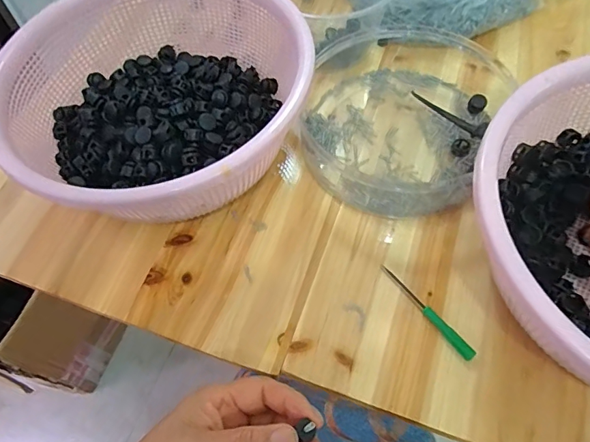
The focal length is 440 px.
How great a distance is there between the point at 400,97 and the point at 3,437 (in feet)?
4.107

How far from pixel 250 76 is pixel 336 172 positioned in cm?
14.5

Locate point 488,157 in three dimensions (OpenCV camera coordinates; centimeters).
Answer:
(13.3, -4.3, 30.4)

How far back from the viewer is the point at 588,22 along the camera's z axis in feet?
1.721

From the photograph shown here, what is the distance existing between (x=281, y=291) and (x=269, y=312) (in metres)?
0.020

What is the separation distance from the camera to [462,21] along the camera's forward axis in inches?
19.57

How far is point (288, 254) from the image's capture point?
39.1cm

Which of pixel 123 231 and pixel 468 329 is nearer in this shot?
pixel 468 329

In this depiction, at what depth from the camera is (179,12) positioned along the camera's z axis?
0.567m

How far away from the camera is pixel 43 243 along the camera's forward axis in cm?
41.8

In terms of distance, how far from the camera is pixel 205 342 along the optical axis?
35.6cm

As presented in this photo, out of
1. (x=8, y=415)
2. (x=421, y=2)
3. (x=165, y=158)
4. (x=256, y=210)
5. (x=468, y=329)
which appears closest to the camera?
(x=468, y=329)

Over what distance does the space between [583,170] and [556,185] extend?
25 mm

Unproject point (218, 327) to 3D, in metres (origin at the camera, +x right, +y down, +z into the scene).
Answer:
(-0.063, 0.088, 0.362)

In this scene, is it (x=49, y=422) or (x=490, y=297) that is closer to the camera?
(x=490, y=297)

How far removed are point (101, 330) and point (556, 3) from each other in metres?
1.078

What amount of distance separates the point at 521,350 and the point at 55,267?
15.92 inches

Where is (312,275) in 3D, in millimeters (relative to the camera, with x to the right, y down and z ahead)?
(15, 48, 379)

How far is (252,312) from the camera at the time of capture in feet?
1.199

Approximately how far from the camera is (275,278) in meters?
0.379

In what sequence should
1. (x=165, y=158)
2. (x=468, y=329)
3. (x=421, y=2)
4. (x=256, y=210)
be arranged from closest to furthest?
(x=468, y=329) → (x=165, y=158) → (x=256, y=210) → (x=421, y=2)

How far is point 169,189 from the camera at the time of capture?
31.3 cm

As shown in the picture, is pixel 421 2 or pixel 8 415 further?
pixel 8 415
